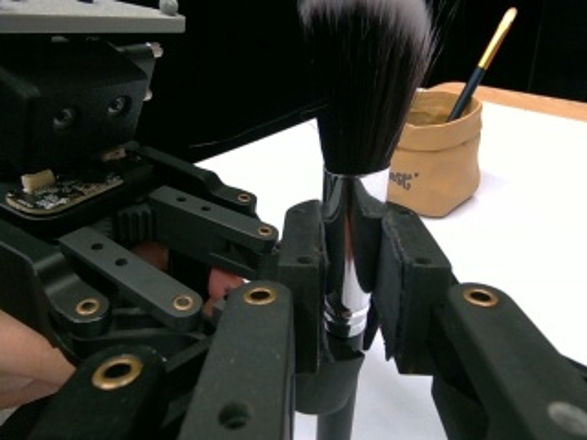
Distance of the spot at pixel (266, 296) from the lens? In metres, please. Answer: 0.069 metres
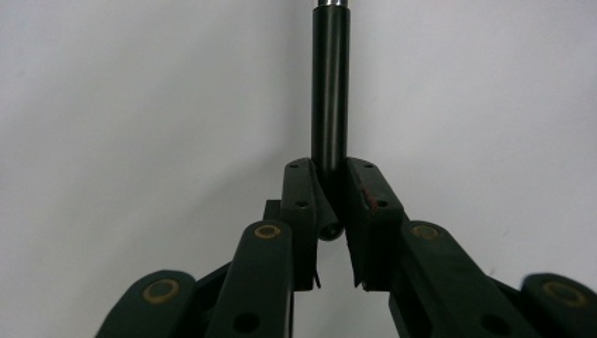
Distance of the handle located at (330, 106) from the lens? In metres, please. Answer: 0.084 metres
